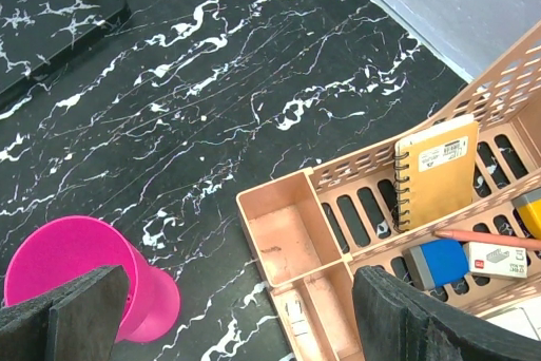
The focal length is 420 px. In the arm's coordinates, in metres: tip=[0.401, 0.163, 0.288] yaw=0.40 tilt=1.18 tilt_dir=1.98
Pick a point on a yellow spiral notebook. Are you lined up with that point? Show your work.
Yellow spiral notebook: pixel (437, 156)
Where the gripper would land if it went straight down: (250, 325)
Gap right in the picture ≈ 0.170 m
Gap up in the picture ≈ 0.140 m
Picture right, in the arm's axes = (cos(yaw), sin(yaw)) = (cos(0.40), sin(0.40)) = (0.921, 0.389)
Picture up, in the arm's axes = (-sin(yaw), cos(yaw)) = (-0.389, 0.921)
Move = gap right × picture right + gap up × picture up = 0.170 × (0.921, 0.389) + 0.140 × (-0.389, 0.921) = (0.102, 0.195) m
New position = tip + move = (0.401, 0.163) + (0.102, 0.195) = (0.503, 0.358) m
Length of the move = √(0.102² + 0.195²) = 0.220 m
Lined up (within 0.02 m)? 0.220 ≥ 0.02, so no
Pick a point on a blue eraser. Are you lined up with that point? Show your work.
Blue eraser: pixel (439, 262)
Where the gripper would land if it went straight down: (250, 325)
Gap right in the picture ≈ 0.180 m
Gap up in the picture ≈ 0.053 m
Picture right, in the arm's axes = (cos(yaw), sin(yaw)) = (cos(0.40), sin(0.40)) = (0.921, 0.389)
Picture up, in the arm's axes = (-sin(yaw), cos(yaw)) = (-0.389, 0.921)
Move = gap right × picture right + gap up × picture up = 0.180 × (0.921, 0.389) + 0.053 × (-0.389, 0.921) = (0.145, 0.119) m
New position = tip + move = (0.401, 0.163) + (0.145, 0.119) = (0.546, 0.282) m
Length of the move = √(0.145² + 0.119²) = 0.188 m
Lined up (within 0.02 m)? 0.188 ≥ 0.02, so no
